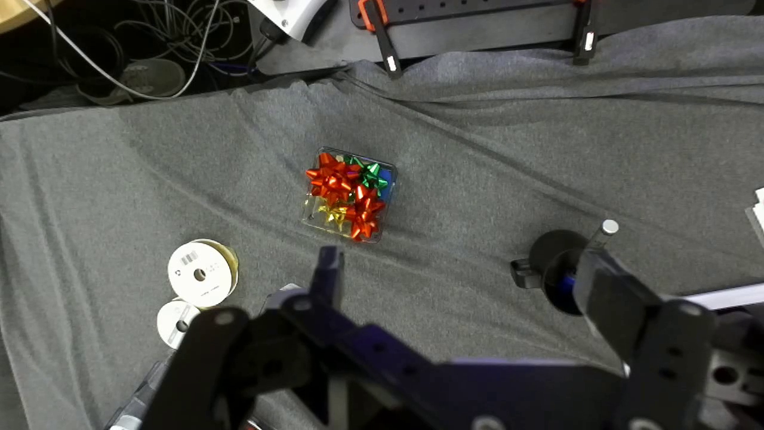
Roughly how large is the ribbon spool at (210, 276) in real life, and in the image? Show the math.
Physical span: about 11.2 cm
Opposite edges: (170, 256), (234, 288)
Apparent span = sqrt((234 - 170)^2 + (288 - 256)^2) = 72 px
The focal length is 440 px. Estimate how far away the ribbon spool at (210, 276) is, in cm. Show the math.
Distance from the camera = focal length * physical span / apparent span = 440 * 11.2 / 72 = 68.4 cm
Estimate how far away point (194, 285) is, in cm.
68.6
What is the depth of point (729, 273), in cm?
57.1
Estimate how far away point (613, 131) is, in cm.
55.9
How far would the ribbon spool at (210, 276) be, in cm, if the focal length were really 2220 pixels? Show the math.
Distance from the camera = focal length * physical span / apparent span = 2220 * 11.2 / 72 = 345.3 cm
